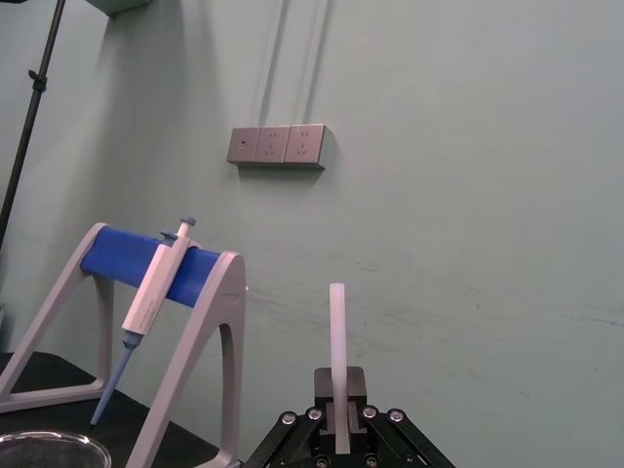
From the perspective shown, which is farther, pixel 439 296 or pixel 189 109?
pixel 189 109

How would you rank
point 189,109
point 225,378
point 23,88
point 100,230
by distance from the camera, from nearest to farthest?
1. point 225,378
2. point 100,230
3. point 189,109
4. point 23,88

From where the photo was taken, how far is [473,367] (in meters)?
0.629

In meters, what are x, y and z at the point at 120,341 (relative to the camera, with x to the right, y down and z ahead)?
(-0.554, 0.288, 1.081)

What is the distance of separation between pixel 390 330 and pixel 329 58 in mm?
613

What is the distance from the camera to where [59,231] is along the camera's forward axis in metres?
1.365

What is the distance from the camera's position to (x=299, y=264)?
830mm

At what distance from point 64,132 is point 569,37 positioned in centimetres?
161.5

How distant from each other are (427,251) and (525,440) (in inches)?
12.96

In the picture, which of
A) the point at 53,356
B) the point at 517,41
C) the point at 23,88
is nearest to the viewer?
the point at 517,41

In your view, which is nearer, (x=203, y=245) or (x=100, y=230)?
(x=100, y=230)

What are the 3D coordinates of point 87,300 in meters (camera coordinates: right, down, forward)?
(-0.732, 0.194, 1.220)

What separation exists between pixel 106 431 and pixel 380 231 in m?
0.545

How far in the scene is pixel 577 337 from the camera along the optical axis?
565 mm

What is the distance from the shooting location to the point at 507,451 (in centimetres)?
58.5

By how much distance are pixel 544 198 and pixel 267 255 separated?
555mm

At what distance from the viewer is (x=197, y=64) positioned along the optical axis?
111.2 centimetres

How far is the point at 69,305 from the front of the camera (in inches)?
49.92

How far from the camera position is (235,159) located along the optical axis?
93.0 cm

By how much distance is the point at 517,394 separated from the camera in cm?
59.2

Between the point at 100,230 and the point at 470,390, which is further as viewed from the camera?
the point at 470,390

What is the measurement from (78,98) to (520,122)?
4.970ft

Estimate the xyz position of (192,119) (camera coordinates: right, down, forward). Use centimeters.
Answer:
(-35.0, -34.3, 108.5)
